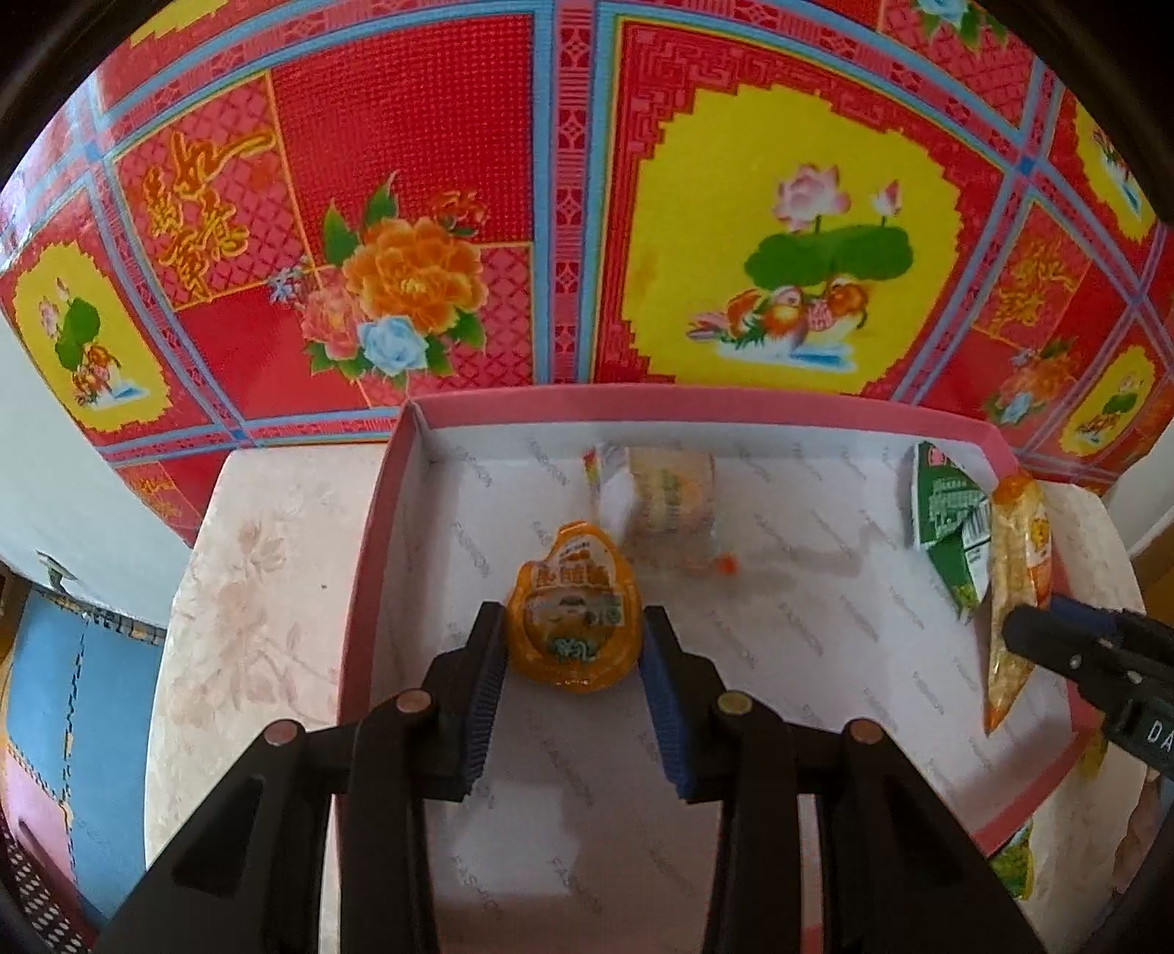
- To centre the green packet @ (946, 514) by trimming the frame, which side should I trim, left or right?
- left
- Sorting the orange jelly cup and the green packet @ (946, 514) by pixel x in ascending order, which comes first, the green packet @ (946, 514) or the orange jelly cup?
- the orange jelly cup
